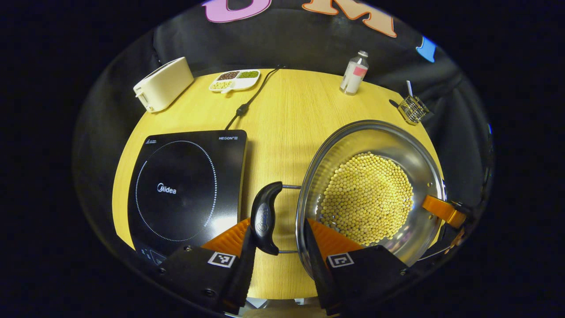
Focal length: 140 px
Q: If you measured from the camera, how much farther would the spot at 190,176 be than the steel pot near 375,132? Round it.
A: 1 inch.
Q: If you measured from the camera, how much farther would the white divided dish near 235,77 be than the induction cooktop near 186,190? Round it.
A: 8 inches.
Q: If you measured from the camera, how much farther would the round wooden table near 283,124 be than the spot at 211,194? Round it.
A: 5 inches.
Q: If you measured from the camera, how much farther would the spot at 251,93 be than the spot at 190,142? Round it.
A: 6 inches.
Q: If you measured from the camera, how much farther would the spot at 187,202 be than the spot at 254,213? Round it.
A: 2 inches.
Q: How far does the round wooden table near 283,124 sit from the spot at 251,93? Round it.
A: 7 inches.
